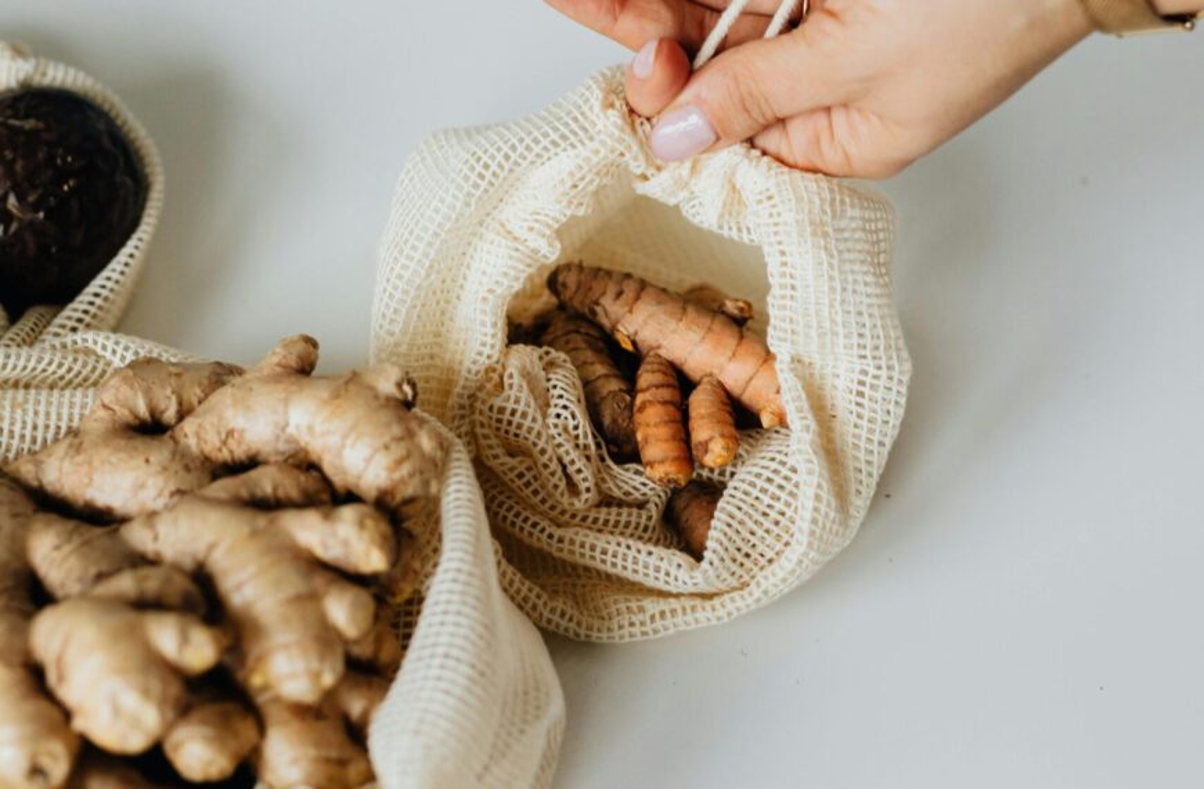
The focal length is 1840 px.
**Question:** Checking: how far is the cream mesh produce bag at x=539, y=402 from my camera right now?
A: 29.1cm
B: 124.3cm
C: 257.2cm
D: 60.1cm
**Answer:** D: 60.1cm

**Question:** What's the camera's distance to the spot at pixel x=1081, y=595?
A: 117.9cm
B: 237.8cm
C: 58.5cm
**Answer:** C: 58.5cm

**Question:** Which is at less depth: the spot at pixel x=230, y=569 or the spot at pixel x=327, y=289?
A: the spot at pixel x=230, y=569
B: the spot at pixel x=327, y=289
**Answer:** A: the spot at pixel x=230, y=569

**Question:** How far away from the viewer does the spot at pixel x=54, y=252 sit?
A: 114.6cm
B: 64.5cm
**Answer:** B: 64.5cm

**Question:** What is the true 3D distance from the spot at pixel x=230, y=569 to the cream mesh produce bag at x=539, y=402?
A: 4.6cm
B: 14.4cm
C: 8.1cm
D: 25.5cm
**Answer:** B: 14.4cm

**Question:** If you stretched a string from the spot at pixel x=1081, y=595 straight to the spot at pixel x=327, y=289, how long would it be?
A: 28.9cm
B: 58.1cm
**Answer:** A: 28.9cm

